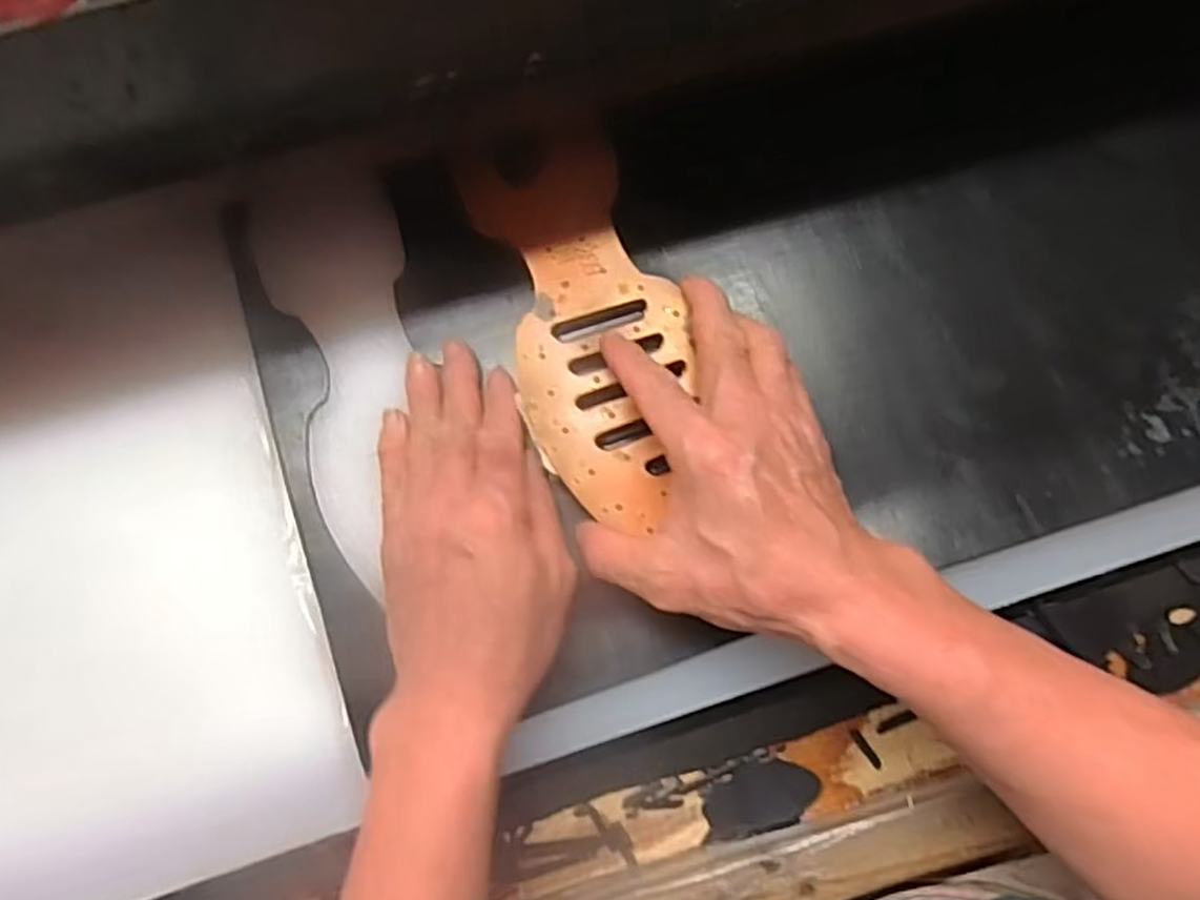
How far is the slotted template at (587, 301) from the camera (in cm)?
38.6
